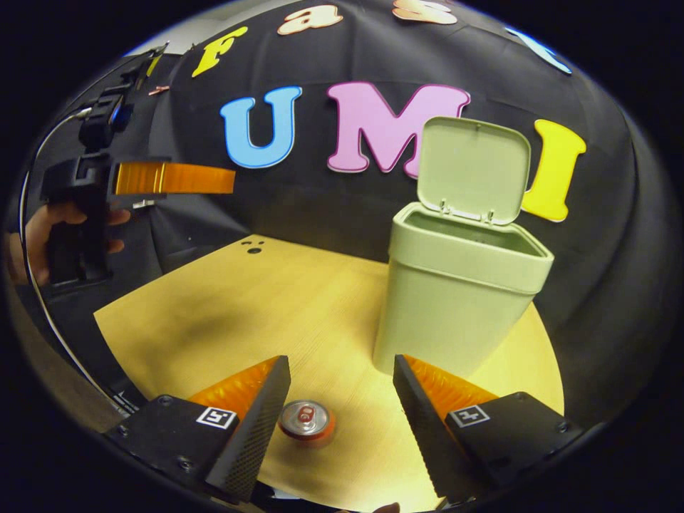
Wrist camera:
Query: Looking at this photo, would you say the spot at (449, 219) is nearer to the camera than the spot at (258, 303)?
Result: Yes.
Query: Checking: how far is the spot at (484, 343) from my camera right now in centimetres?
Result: About 24.3cm.
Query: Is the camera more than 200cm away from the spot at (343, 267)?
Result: No.
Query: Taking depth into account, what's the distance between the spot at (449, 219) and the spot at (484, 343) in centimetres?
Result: About 24.7cm.
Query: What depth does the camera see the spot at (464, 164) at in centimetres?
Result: About 32.6cm.
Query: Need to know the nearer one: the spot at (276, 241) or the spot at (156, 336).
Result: The spot at (156, 336).
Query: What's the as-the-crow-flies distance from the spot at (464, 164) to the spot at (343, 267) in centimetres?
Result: About 49.5cm.
